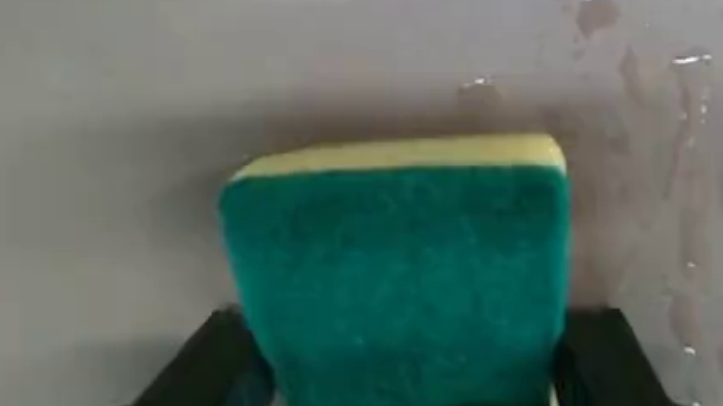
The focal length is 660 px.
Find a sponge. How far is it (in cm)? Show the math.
Location: (401, 265)
Endpoints: (257, 336), (562, 327)
Size in the image = √((562 − 257)² + (336 − 327)²) = 305 px
Real size ≈ 5.8 cm
Depth = focal length × real size ÷ size in the image = 660 × 5.8 ÷ 305 = 12.6 cm
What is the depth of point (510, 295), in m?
0.12
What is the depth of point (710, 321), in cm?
15.9
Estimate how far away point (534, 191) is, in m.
0.12
